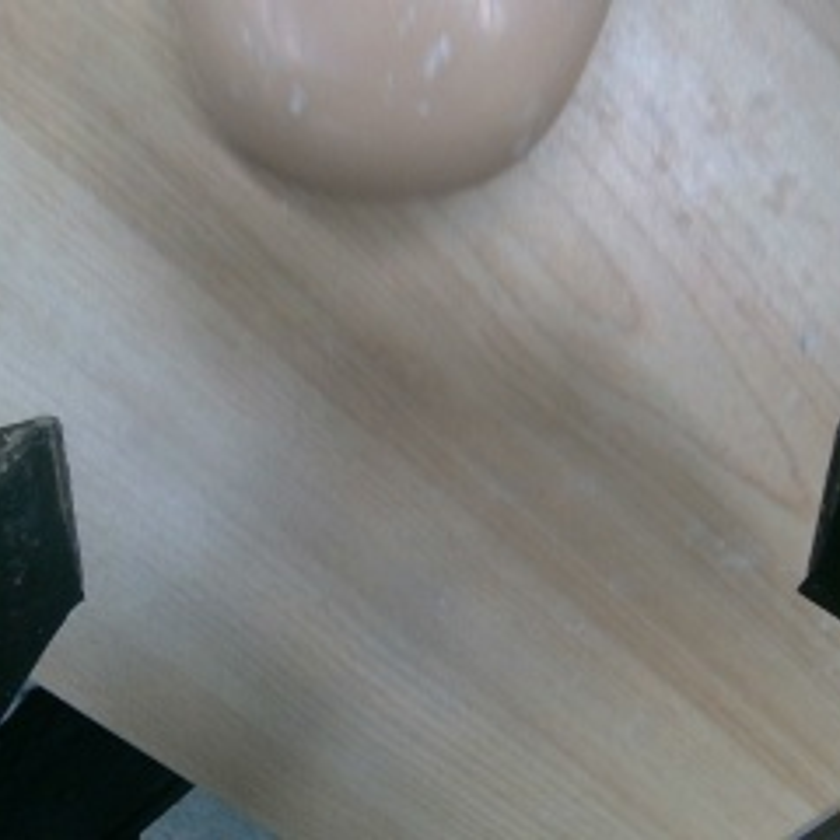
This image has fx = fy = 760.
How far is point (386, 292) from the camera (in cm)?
12.4
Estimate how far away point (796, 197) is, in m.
0.12
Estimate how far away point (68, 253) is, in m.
0.12
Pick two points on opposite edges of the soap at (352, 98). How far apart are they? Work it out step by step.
Actual size ~ 4.8 cm
Edges: (201, 98), (565, 98)
Apparent size = 565 - 201 = 364 px
